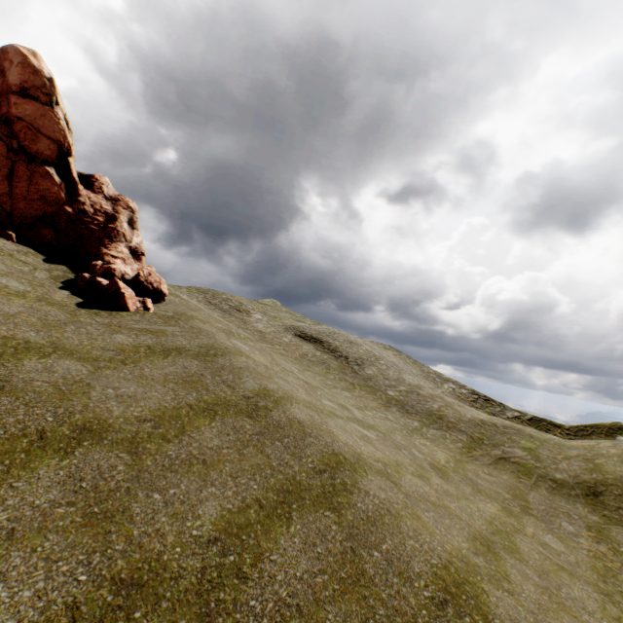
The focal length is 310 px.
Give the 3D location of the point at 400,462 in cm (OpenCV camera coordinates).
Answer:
(338, 574, 1182)

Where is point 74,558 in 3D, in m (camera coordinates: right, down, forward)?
(-3.35, 3.49, 4.41)

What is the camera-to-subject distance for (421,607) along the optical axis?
5.38 m

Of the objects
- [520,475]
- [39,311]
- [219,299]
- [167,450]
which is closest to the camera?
[167,450]

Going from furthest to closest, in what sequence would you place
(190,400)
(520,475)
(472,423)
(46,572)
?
(472,423) > (520,475) > (190,400) > (46,572)

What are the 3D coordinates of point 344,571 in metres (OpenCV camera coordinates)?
(0.58, 4.59, 5.50)

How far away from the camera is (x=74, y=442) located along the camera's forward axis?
5.99m

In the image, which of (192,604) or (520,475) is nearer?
(192,604)

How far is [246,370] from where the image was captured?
11.1 m

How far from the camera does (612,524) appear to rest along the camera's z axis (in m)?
14.2

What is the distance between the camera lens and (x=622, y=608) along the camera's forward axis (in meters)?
9.22

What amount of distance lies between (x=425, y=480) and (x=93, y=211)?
1919 cm

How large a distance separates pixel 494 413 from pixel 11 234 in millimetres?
49569

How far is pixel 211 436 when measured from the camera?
7.47 m

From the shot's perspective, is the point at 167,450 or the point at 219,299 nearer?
the point at 167,450

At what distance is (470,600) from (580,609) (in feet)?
18.1

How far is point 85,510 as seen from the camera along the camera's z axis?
5004 mm

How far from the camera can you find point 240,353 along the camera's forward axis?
499 inches

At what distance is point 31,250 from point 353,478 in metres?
15.4

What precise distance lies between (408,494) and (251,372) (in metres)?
6.19

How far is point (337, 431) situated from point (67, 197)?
52.0 feet

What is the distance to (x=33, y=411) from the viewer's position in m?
6.20
